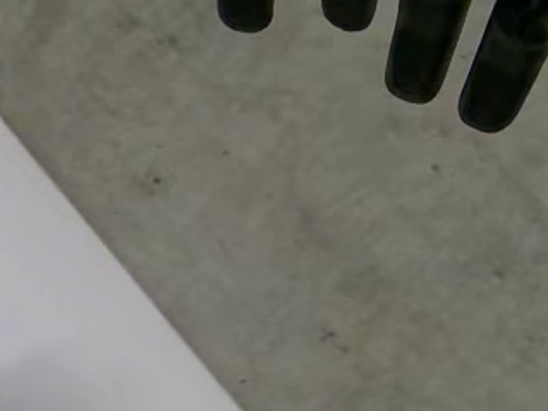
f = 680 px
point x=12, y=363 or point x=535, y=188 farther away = Point x=535, y=188
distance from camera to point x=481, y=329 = 0.559 m
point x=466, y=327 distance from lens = 0.562 m
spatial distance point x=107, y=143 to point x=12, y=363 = 0.255 m
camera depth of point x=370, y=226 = 0.569 m
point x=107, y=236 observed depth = 0.616 m
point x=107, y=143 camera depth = 0.609 m
